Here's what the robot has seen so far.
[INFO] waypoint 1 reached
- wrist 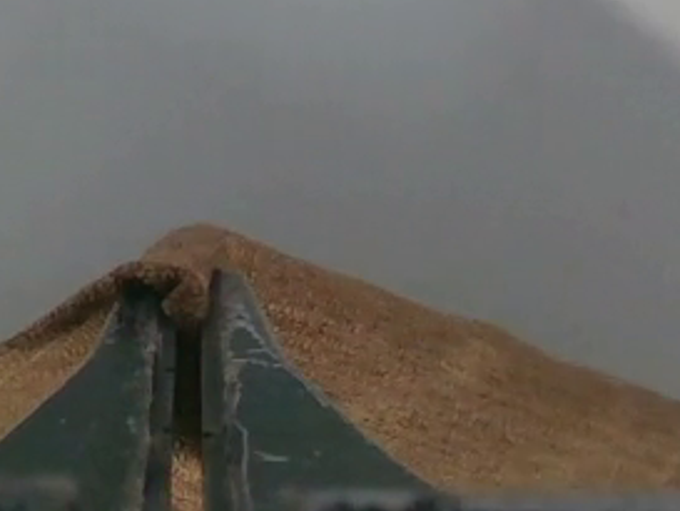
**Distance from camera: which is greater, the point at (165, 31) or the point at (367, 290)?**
point at (367, 290)

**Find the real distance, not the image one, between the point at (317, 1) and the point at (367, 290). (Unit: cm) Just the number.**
9.7

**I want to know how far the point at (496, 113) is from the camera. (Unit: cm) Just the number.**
36.5

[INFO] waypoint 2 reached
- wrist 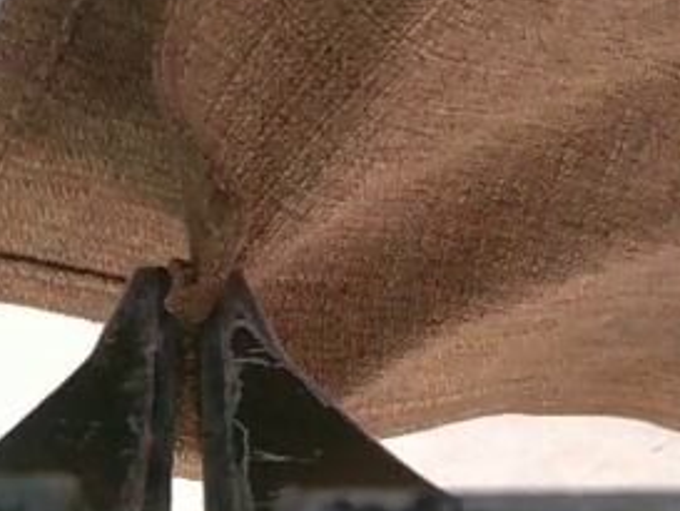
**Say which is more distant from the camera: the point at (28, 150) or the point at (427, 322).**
point at (427, 322)

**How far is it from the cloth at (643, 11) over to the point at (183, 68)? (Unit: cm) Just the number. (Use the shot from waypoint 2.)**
7.2

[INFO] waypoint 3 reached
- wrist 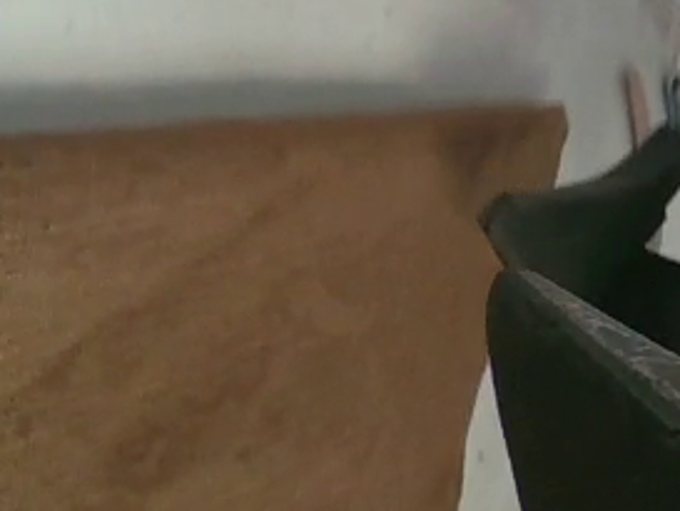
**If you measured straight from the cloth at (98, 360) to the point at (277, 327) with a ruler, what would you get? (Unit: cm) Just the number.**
8.4

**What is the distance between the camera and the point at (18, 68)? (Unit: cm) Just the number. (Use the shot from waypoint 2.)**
13.5

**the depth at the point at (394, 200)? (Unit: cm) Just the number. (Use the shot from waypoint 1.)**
35.6

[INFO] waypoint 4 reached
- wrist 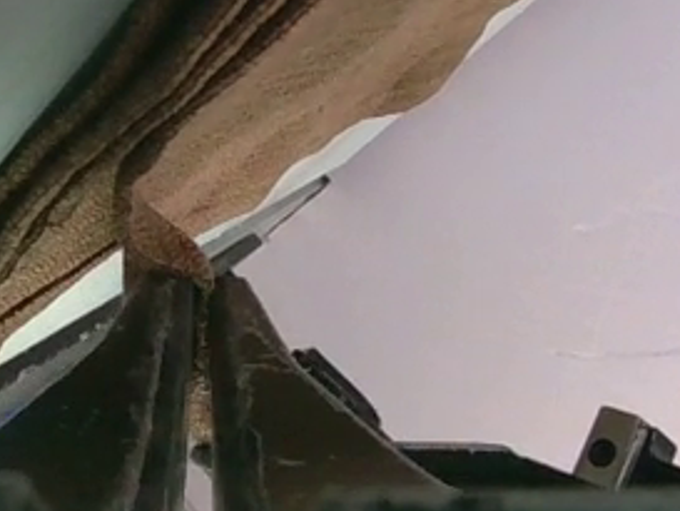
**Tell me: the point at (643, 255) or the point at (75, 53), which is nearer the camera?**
point at (75, 53)

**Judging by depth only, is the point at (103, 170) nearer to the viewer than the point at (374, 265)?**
yep

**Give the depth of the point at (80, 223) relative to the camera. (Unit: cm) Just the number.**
14.1

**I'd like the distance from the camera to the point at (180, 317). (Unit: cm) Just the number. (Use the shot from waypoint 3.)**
29.9

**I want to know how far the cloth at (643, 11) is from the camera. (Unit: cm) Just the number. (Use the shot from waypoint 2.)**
16.5

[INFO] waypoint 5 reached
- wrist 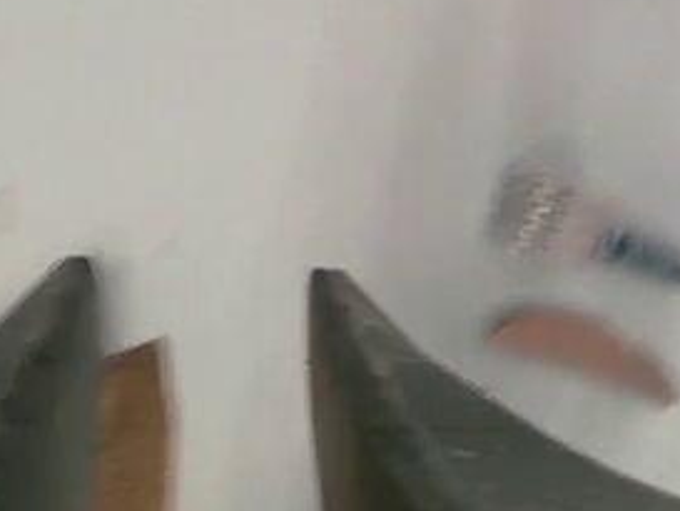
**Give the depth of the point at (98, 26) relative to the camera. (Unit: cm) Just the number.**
20.2

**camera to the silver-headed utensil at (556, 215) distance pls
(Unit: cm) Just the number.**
39.8

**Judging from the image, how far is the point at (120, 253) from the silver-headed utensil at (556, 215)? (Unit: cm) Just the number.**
21.5

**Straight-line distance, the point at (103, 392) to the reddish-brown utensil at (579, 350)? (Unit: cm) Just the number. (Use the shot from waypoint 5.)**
26.5

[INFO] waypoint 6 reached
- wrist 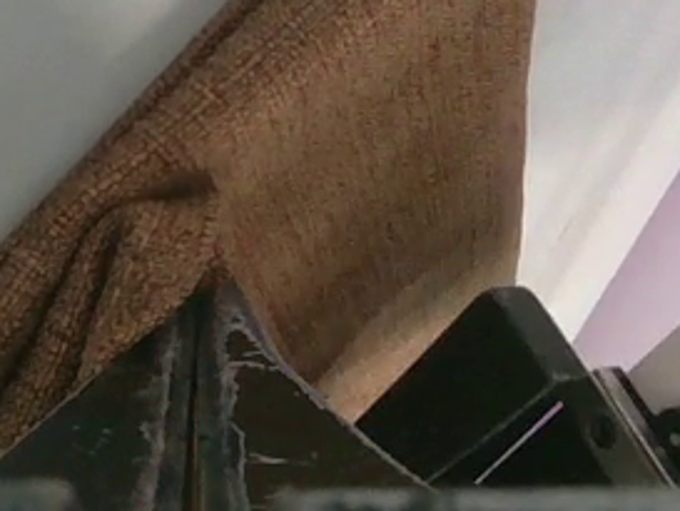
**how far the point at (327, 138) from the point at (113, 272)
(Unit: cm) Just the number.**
4.3

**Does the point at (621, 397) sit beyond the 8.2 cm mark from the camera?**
yep

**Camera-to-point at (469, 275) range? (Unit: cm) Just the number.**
23.6

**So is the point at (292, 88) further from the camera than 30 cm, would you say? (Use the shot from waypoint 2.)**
nope

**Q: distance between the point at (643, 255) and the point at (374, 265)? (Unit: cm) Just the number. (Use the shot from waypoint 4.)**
21.2

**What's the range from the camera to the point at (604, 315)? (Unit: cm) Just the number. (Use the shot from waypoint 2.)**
22.4

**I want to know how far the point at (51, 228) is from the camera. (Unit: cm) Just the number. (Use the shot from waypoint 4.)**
12.3

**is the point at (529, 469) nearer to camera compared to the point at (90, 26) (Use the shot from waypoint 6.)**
nope

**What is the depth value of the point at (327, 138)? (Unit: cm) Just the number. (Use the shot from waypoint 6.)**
15.3

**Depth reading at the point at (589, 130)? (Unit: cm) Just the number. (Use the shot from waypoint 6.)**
39.0

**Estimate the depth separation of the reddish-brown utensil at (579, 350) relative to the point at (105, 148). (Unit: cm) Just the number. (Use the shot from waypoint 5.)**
23.1

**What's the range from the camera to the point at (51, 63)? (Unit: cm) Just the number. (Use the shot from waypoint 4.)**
9.4

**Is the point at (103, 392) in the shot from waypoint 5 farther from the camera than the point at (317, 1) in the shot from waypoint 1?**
nope

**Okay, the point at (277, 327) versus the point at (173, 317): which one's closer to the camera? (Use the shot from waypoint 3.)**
point at (173, 317)

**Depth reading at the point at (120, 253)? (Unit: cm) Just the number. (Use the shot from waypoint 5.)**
22.2

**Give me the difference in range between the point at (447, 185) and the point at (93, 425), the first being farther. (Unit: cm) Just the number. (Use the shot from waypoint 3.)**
13.6

